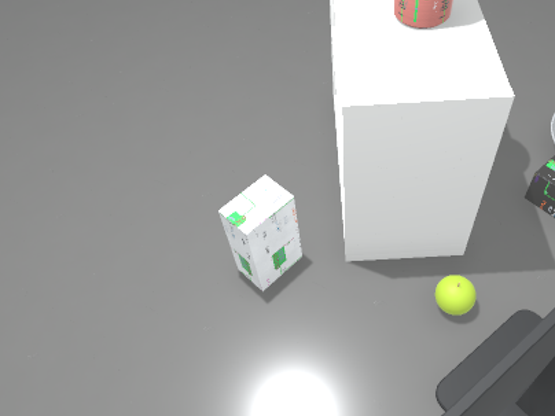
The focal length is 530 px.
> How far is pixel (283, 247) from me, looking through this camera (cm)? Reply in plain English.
Measured from the camera, pixel (283, 247) is 86.3 centimetres away.
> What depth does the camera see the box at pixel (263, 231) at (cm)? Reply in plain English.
The box at pixel (263, 231) has a depth from the camera of 78.7 centimetres.
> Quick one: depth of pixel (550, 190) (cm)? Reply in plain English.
The distance between the lens and pixel (550, 190) is 88.5 centimetres.
